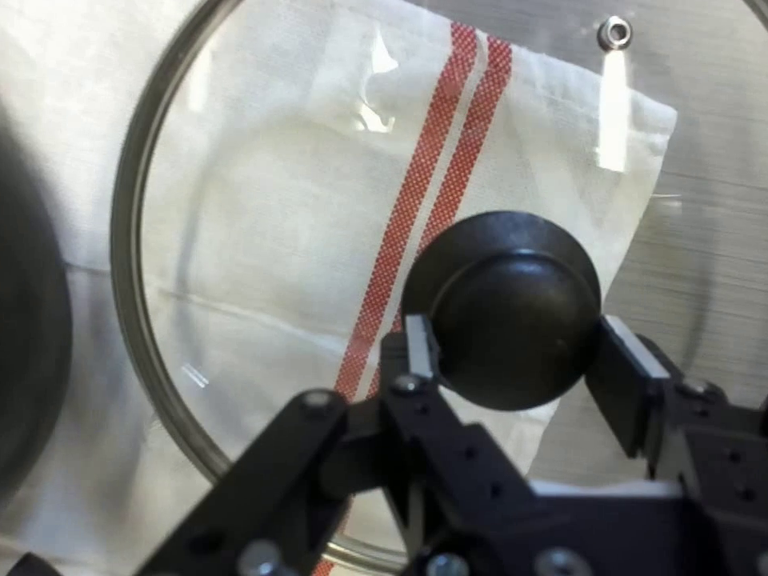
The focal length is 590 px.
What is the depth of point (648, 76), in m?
0.21
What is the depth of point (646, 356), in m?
0.14
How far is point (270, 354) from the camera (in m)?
0.24
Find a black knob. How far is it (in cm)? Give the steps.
Location: (518, 320)
Endpoints: (455, 224), (563, 393)
Size in the image = √((563 − 455)² + (393 − 224)²) = 201 px
Actual size ≈ 5.6 cm
Depth = focal length × actual size / size in the image = 590 × 5.6 / 201 = 16.4 cm
